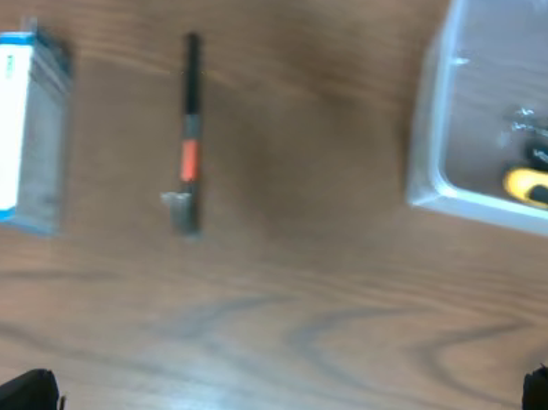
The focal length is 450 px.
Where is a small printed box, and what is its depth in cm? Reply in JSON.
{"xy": [18, 182], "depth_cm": 30.6}
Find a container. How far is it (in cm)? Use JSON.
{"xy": [545, 49], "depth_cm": 44.3}
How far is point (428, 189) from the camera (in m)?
0.341
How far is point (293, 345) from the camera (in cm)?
38.0
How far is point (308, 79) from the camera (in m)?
0.414
